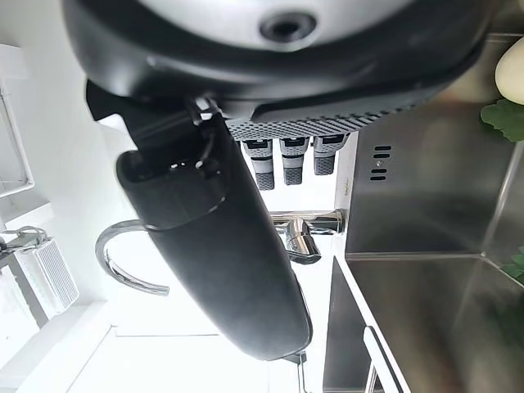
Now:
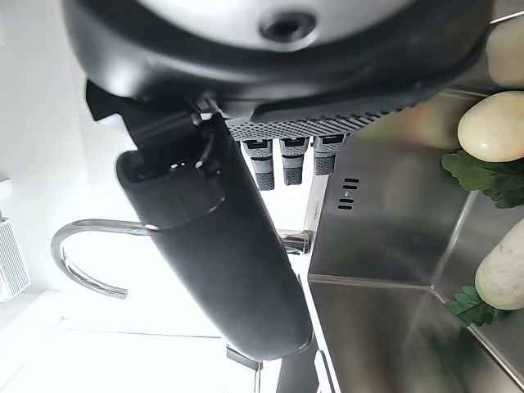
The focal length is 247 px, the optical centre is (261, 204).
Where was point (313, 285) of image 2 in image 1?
[353, 264]
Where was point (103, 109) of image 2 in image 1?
on the gripper
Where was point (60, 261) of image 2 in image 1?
[105, 263]
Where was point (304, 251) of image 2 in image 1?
[339, 230]
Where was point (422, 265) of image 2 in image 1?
[468, 233]
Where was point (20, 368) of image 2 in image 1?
[77, 376]
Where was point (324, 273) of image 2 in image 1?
[362, 250]
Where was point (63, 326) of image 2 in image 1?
[112, 332]
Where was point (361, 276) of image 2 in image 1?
[402, 251]
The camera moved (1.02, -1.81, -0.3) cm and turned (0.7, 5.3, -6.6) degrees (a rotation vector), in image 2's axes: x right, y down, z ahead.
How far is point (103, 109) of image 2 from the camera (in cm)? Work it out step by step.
Same point in image 1: it moves with the camera, so can't triangulate
Depth by eye ≈ 5.2 cm
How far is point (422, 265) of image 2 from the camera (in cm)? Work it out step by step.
Same point in image 1: (468, 233)
Lens distortion: small
With the camera's turn undone = (468, 233) rotated by (-0.7, -5.3, 6.6) degrees = (428, 255)
Disparity in y = 255 - 265 = -10 px
Pixels from centre = 255 - 204 = 51 px
Depth = (focal length × move down - pixels from centre × move ahead) / disparity = (247 × (-1.81) - 51 × (-0.3)) / (-10) = (-447.07 - (-15.3)) / (-10) = -431.77 / (-10) = 43.2 cm
